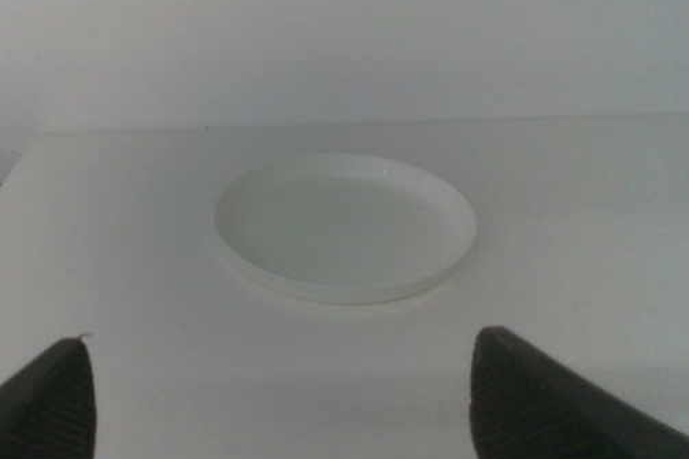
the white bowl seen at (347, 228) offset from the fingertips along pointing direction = 324 millimetres
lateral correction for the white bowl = Right
